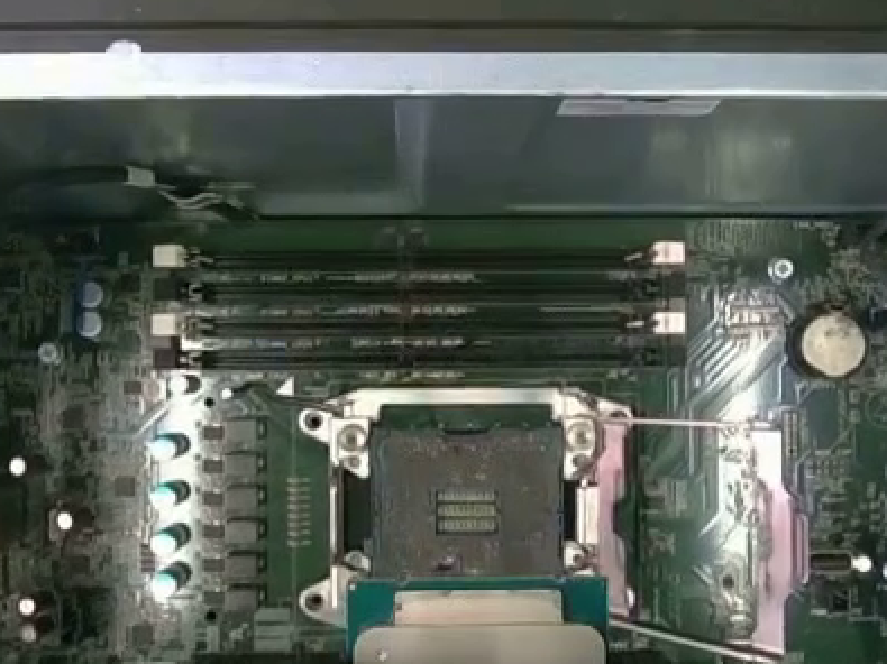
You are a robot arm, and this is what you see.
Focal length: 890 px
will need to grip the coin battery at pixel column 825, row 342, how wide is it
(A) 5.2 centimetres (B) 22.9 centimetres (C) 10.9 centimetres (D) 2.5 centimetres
D
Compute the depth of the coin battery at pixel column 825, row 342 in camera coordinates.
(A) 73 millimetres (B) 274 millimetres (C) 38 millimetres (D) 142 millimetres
B
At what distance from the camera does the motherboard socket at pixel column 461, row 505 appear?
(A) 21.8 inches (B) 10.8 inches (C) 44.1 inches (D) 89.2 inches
B
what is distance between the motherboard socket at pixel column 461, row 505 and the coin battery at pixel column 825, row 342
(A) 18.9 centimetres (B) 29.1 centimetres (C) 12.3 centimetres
C
